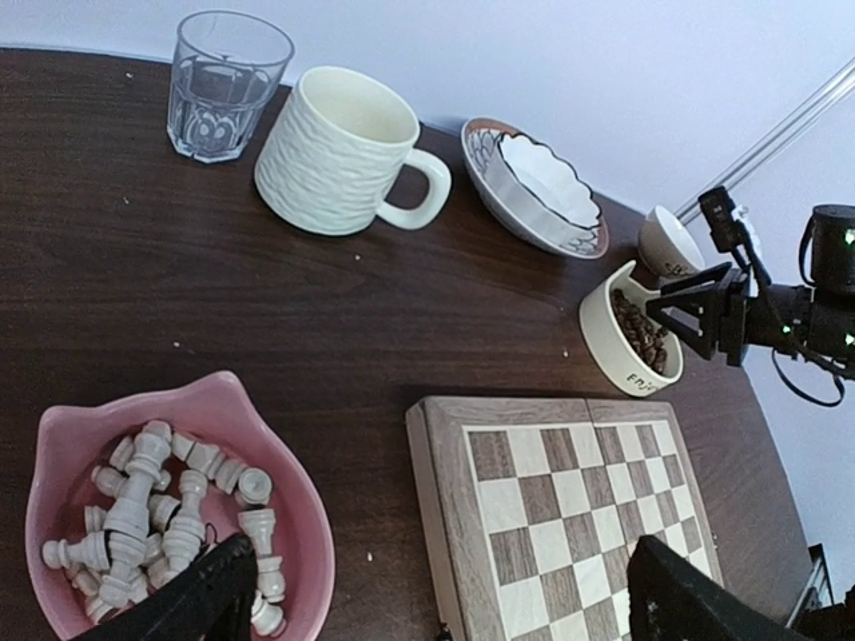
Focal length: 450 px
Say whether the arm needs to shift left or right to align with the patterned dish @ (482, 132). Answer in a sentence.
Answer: To bring the tool in line with the patterned dish @ (482, 132), nudge it right.
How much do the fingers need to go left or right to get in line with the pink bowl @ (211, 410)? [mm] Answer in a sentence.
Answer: Lining my fingers up with the pink bowl @ (211, 410) takes a sideways move of 97 mm to the left.
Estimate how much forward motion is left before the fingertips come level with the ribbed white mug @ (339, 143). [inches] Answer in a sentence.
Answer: The approach depth from the fingertips to the ribbed white mug @ (339, 143) is about 8.2 in.
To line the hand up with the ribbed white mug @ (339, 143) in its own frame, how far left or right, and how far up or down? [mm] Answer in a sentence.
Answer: The in-plane displacement from the gripper axis to the ribbed white mug @ (339, 143) amounts to 62 mm to the left and 88 mm up.
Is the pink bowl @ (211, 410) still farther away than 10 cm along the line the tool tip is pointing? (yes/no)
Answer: no
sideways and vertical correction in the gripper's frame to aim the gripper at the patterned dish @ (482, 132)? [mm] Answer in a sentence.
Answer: To line the gripper up with the patterned dish @ (482, 132) in its own frame, it should move 40 mm to the right and 99 mm up.
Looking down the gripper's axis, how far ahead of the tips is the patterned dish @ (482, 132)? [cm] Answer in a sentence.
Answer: The approach-axis offset between the TCP and the patterned dish @ (482, 132) is 43.0 cm.
